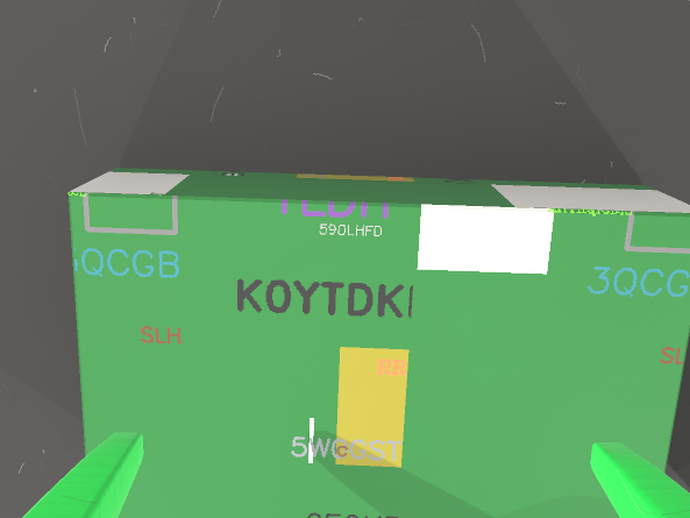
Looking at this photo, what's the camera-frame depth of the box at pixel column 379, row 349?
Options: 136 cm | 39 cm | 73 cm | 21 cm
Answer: 21 cm
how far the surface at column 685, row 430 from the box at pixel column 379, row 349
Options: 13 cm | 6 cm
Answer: 13 cm
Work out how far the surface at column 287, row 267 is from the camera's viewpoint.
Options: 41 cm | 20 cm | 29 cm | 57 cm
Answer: 20 cm
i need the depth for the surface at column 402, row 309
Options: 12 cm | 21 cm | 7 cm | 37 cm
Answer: 21 cm
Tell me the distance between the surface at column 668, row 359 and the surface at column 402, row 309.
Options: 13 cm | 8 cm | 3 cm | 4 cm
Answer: 8 cm
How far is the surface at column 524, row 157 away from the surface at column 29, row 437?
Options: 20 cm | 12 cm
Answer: 20 cm
